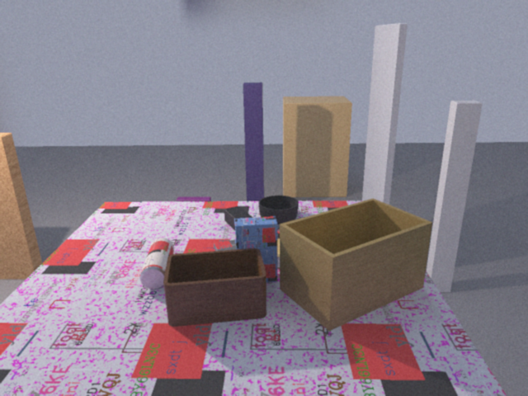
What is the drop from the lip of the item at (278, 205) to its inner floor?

around 4 cm

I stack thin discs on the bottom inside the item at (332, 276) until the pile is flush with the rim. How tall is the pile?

around 13 cm

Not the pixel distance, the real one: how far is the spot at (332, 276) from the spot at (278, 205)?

around 55 cm

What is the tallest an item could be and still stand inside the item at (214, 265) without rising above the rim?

around 8 cm

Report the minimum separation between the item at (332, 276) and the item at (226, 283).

around 4 cm

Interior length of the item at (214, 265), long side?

around 16 cm

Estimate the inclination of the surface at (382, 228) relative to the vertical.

around 0 degrees

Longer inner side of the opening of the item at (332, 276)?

around 23 cm

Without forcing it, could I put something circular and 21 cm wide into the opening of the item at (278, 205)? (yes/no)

no

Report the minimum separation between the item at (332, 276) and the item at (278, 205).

around 24 cm

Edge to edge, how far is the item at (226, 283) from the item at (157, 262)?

around 2 cm

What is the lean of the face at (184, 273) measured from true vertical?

around 0 degrees

